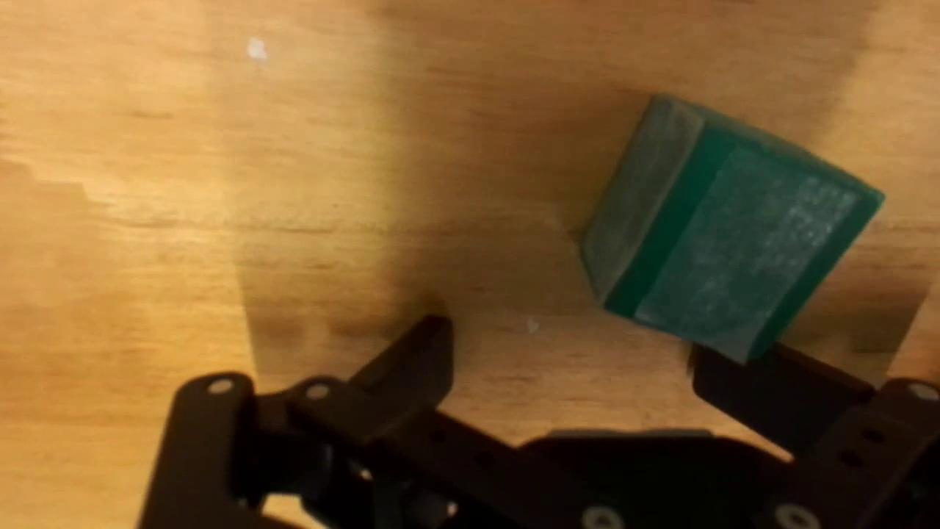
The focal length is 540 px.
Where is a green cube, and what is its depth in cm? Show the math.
Pixel: (734, 243)
Opposite edges: (610, 181), (817, 286)
Apparent size = sqrt((817 - 610)**2 + (286 - 181)**2) = 232 px
True size ~ 4.4 cm
Distance = focal length * true size / apparent size = 540 * 4.4 / 232 = 10.2 cm
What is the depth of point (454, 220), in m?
0.126
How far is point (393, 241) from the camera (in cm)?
12.9
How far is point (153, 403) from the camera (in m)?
0.153
